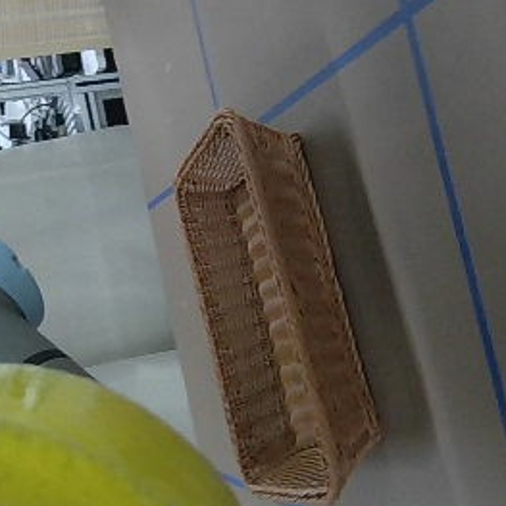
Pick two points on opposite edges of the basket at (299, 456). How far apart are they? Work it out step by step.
Physical size ≈ 33.0 cm
Opposite edges: (217, 116), (325, 502)
Apparent size = √((325 - 217)² + (502 - 116)²) = 401 px
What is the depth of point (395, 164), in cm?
63.5
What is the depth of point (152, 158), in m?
1.247
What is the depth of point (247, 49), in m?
0.854
